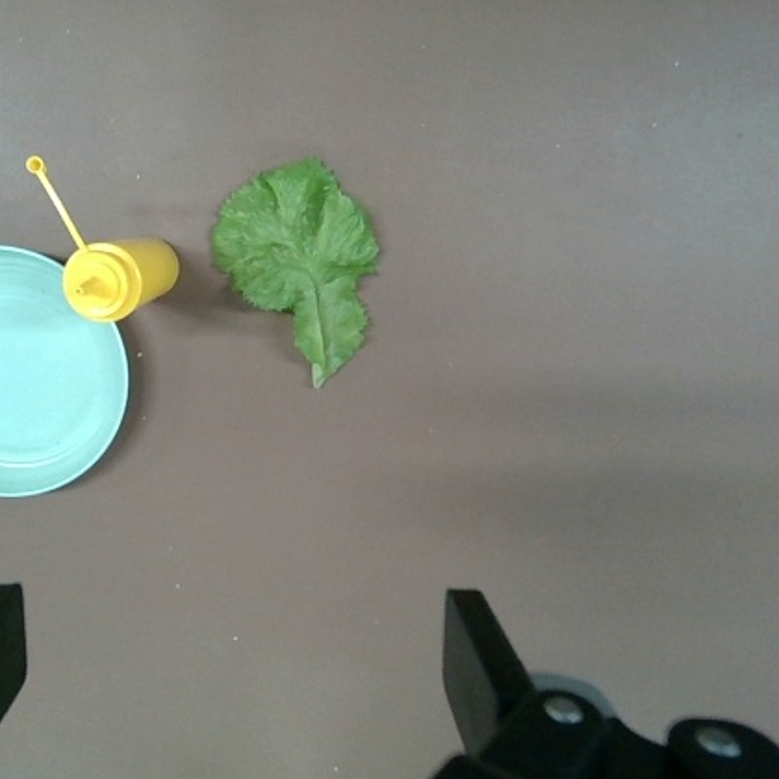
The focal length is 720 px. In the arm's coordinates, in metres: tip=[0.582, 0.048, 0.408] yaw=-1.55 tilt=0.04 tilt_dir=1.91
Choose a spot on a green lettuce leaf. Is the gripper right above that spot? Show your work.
Green lettuce leaf: pixel (293, 240)
Spot straight below the gripper: (288, 353)
Error right in the picture ≈ 0.005 m
Error up in the picture ≈ 0.089 m
Picture right, in the arm's axes = (cos(yaw), sin(yaw)) = (cos(-1.55), sin(-1.55)) = (0.021, -1.000)
Picture up, in the arm's axes = (-sin(yaw), cos(yaw)) = (1.000, 0.021)
Move = error right × picture right + error up × picture up = 0.005 × (0.021, -1.000) + 0.089 × (1.000, 0.021) = (0.089, -0.003) m
Goal = tip + move = (0.582, 0.048) + (0.089, -0.003) = (0.671, 0.045) m
Distance to move = √(0.089² + (-0.003)²) = 0.089 m
Lined up (within 0.02 m)? 0.089 ≥ 0.02, so no
